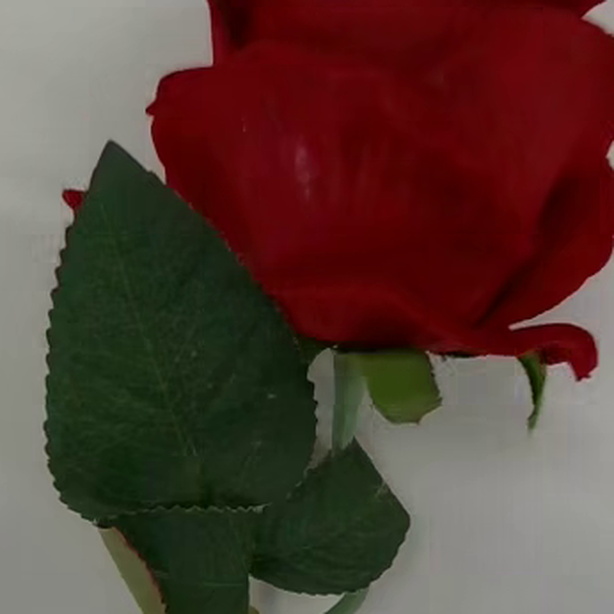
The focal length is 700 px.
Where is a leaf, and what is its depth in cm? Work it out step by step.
Location: (158, 357)
Opposite edges: (157, 179), (188, 502)
Apparent size = √((188 - 157)² + (502 - 179)²) = 324 px
True size ≈ 5.1 cm
Distance = focal length · true size / apparent size = 700 · 5.1 / 324 = 11.0 cm
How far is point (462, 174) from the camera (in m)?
0.089
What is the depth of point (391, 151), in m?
0.088
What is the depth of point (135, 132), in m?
0.150
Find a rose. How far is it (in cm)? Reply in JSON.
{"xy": [377, 121], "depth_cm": 8.6}
